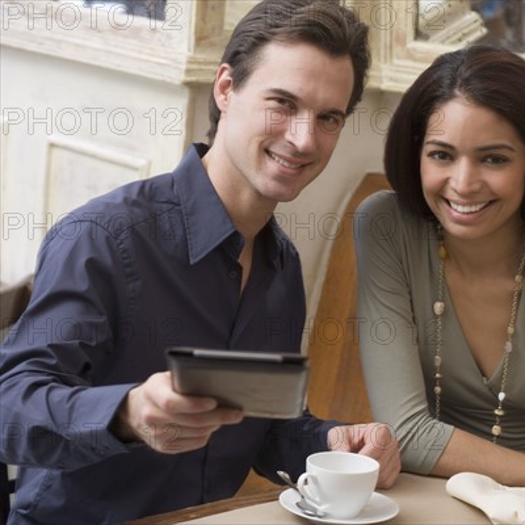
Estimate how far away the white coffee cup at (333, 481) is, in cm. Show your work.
Edge pixels: (296, 484), (376, 484)
Actual size across the line of sight ≈ 9.6 cm
Apparent size = 376 - 296 = 80 px
Focal length ≈ 2310 px
Depth = focal length · actual size / apparent size = 2310 · 9.6 / 80 = 277.2 cm
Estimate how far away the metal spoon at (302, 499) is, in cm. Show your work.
Edge pixels: (277, 471), (318, 517)
Actual size across the line of sight ≈ 7.4 cm
Apparent size = √((318 - 277)² + (517 - 471)²) = 62 px
Depth = focal length · actual size / apparent size = 2310 · 7.4 / 62 = 275.7 cm
